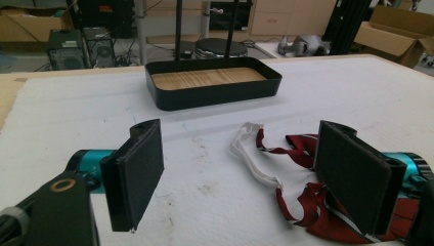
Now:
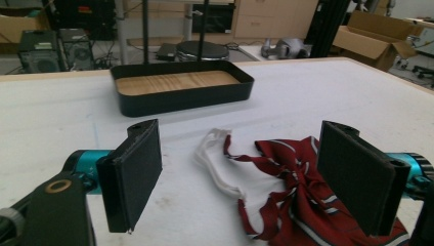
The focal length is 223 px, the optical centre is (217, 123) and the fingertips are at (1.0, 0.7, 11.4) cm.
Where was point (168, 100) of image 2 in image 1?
[200, 95]
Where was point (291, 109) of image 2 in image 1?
[318, 105]
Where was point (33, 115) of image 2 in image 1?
[78, 108]
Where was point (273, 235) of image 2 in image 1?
[313, 221]
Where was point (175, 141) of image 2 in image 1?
[210, 134]
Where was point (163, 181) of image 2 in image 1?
[202, 171]
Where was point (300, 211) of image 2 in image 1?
[336, 201]
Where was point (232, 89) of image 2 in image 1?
[260, 85]
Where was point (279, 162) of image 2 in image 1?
[312, 155]
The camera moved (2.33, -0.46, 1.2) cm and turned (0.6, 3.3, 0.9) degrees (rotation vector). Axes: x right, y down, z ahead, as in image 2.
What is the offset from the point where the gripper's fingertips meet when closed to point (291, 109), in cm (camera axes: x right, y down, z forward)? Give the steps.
Match in image 1: (318, 105)
Lens distortion: small
Corrected for the turn = (318, 105) rotated by (-0.6, -3.3, -0.9) degrees = (303, 106)
Disparity in x = 303 - 291 = 12 px
Pixels from centre = 303 - 217 = 86 px
Depth = (focal length * move right - pixels from centre * move ahead) / disparity = (223 * 2.33 - 86 * 1.2) / 12 = (519.59 - 103.2) / 12 = 416.39 / 12 = 34.7 cm
Right of the camera = (x - centre x) * depth / focal length = (291 - 217) * 34.7 / 223 = 11.5 cm
Down from the camera = (y - centre y) * depth / focal length = (109 - 123) * 34.7 / 223 = -2.2 cm
Offset = (right, down, depth) - fingertips = (11.5, -2.2, 34.7) - (1.0, 0.7, 11.4) = (10.5, -2.9, 23.3) cm
Between the fingers? no
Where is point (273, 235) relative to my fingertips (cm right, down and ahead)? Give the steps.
Match in image 1: (313, 221)
Lens distortion: small
Corrected for the turn = (313, 221) rotated by (-0.6, -3.3, -0.9) degrees = (300, 220)
Disparity in x = 300 - 273 = 27 px
Pixels from centre = 300 - 217 = 83 px
Depth = (focal length * move right - pixels from centre * move ahead) / disparity = (223 * 2.33 - 83 * 1.2) / 27 = (519.59 - 99.6) / 27 = 419.99 / 27 = 15.6 cm
Right of the camera = (x - centre x) * depth / focal length = (273 - 217) * 15.6 / 223 = 3.9 cm
Down from the camera = (y - centre y) * depth / focal length = (235 - 123) * 15.6 / 223 = 7.8 cm
Offset = (right, down, depth) - fingertips = (3.9, 7.8, 15.6) - (1.0, 0.7, 11.4) = (2.9, 7.1, 4.2) cm
Between the fingers? no
